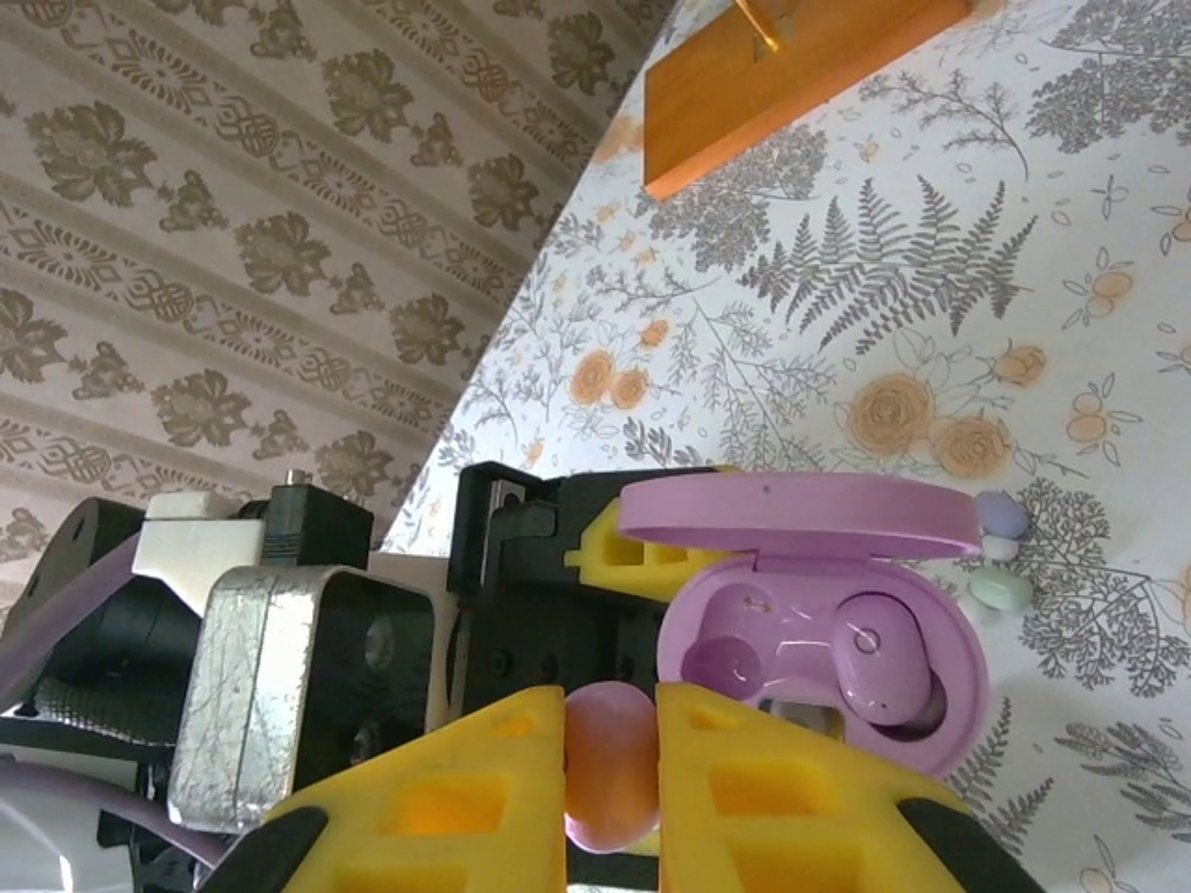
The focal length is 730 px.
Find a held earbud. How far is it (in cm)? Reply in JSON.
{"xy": [611, 759], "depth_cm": 8.6}
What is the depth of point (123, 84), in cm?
48.3
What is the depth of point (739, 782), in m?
0.071
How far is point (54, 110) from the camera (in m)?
0.469
